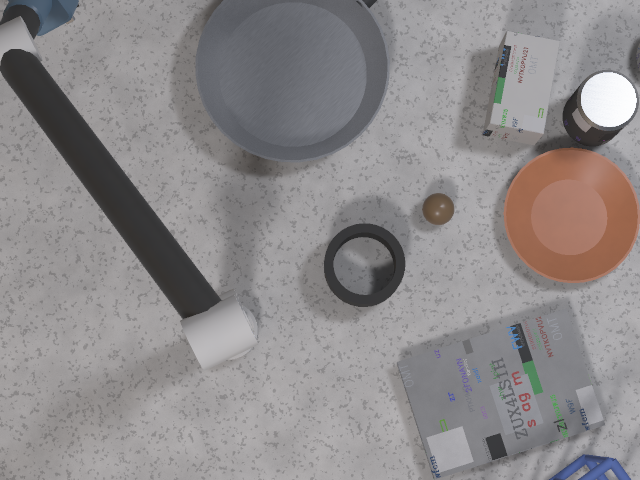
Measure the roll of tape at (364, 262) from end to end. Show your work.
Physical span ≈ 10.1 cm
Edge pixels: (364, 223), (364, 306)
Span in pixels = 306 - 223 = 83 px
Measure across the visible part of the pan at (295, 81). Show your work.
Physical span ≈ 23.7 cm
Edge pixels: (196, 81), (388, 81)
Span in pixels = 388 - 196 = 192 px
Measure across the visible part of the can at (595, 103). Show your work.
Physical span ≈ 7.1 cm
Edge pixels: (579, 87), (621, 129)
Span in pixels = √((621 - 579)² + (129 - 87)²) = 59 px
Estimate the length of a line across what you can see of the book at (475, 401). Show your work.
Physical span ≈ 21.8 cm
Edge pixels: (415, 421), (585, 366)
Span in pixels = √((585 - 415)² + (421 - 366)²) = 179 px
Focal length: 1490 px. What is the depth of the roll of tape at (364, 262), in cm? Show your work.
Depth = focal length × physical span / span in pixels = 1490 × 10.1 / 83 = 181.3 cm
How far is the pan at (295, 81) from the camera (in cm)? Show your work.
Depth = focal length × physical span / span in pixels = 1490 × 23.7 / 192 = 183.9 cm
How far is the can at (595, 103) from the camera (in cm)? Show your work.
Depth = focal length × physical span / span in pixels = 1490 × 7.1 / 59 = 179.3 cm
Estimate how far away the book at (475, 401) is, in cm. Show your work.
Depth = focal length × physical span / span in pixels = 1490 × 21.8 / 179 = 181.5 cm
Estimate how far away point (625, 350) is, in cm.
183.6
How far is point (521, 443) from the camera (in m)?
1.800
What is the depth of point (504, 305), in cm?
184.2
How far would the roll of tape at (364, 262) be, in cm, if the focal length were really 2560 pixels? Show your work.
Depth = focal length × physical span / span in pixels = 2560 × 10.1 / 83 = 311.5 cm
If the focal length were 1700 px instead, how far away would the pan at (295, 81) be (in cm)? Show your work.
Depth = focal length × physical span / span in pixels = 1700 × 23.7 / 192 = 209.8 cm
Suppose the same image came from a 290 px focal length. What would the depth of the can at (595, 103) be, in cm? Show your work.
Depth = focal length × physical span / span in pixels = 290 × 7.1 / 59 = 34.9 cm
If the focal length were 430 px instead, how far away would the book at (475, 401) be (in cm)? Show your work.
Depth = focal length × physical span / span in pixels = 430 × 21.8 / 179 = 52.4 cm
